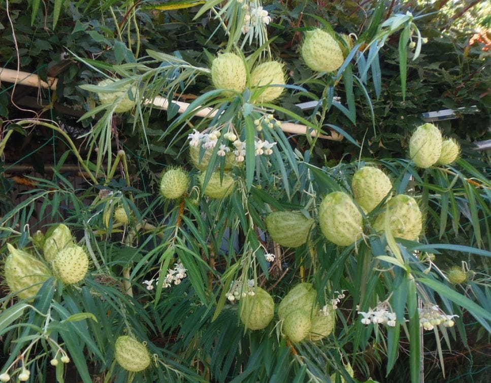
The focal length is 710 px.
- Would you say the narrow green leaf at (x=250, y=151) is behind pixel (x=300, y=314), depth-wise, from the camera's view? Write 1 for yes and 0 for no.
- 0
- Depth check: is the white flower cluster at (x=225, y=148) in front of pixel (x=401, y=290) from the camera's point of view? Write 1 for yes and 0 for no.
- 0
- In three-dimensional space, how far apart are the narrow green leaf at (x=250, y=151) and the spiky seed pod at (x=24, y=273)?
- My estimate is 355 millimeters.
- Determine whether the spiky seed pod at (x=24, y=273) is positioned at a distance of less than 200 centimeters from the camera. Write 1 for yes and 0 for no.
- 1
